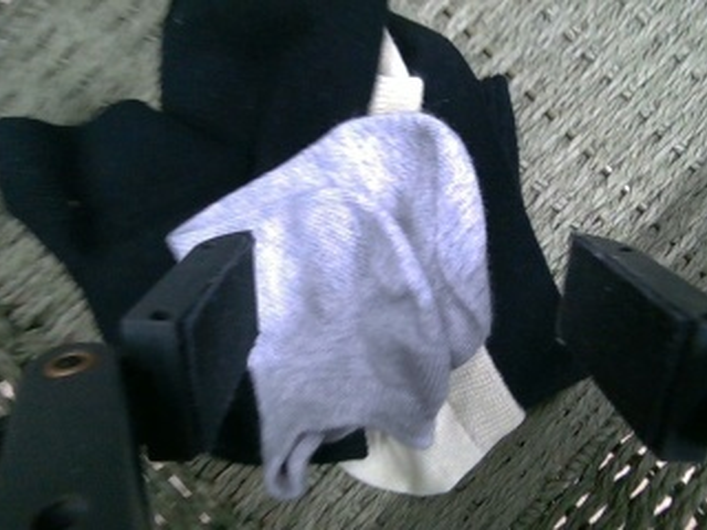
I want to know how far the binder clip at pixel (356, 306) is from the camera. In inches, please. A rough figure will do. No binder clip in view.
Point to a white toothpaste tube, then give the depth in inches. Can't see any white toothpaste tube.
